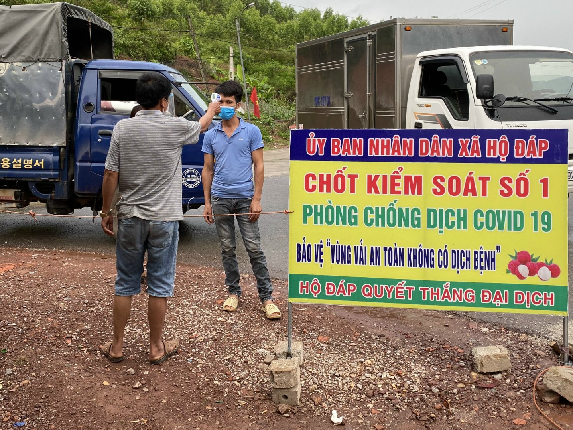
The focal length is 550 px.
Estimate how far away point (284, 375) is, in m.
3.115
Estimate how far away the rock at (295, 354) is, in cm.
353.9
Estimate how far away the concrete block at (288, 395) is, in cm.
313.1
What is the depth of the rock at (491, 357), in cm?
343.4
